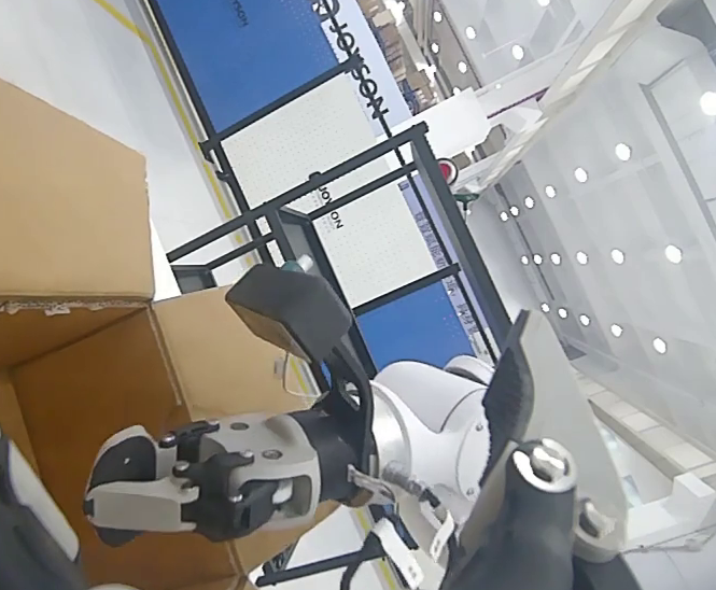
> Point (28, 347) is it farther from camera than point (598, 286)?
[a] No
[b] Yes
a
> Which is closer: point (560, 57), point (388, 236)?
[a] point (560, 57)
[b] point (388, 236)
b
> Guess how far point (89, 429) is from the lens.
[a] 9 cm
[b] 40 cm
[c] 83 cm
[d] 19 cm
b
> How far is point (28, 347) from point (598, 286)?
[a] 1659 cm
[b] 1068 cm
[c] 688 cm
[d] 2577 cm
c
